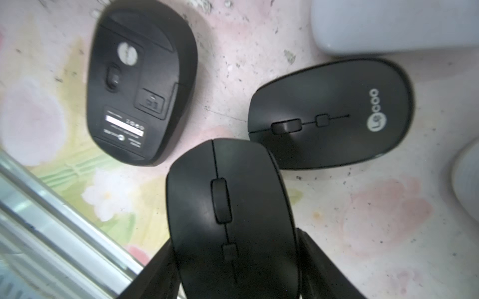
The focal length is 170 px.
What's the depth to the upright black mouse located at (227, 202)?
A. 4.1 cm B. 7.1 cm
B

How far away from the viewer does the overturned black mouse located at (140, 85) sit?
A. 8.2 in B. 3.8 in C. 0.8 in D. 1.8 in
B

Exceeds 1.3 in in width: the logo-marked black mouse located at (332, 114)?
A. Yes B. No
A

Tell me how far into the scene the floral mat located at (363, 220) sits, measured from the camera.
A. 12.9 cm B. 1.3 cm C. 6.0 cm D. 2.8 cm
A

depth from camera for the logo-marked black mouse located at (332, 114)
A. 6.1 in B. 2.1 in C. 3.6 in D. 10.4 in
C

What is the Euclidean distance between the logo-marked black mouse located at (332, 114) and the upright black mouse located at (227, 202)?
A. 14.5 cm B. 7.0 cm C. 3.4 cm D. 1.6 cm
B

